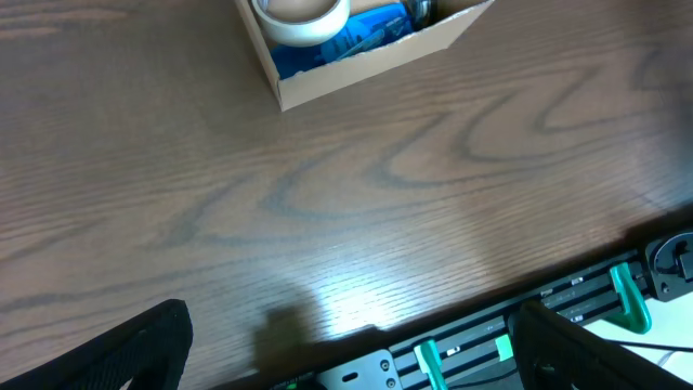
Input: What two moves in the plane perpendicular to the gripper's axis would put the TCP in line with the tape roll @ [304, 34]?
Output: The alignment correction needed for the tape roll @ [304, 34] in gripper coordinates is 40 millimeters to the left and 65 millimeters up.
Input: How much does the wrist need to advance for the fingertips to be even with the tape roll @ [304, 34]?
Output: The gripper's remaining advance to be level with the tape roll @ [304, 34] is 276 millimeters.
